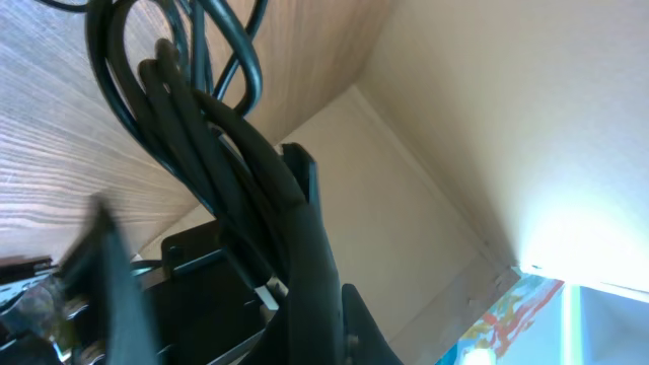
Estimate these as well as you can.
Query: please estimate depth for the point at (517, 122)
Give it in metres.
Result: Approximately 0.557 metres
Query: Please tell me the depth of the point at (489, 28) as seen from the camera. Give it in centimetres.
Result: Approximately 48.1 centimetres
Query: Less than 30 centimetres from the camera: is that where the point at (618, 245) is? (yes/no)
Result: No
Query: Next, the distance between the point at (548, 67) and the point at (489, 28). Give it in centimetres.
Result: Approximately 10.0 centimetres
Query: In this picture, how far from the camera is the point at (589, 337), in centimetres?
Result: Approximately 209.4 centimetres
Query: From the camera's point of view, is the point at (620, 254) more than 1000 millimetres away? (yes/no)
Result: No
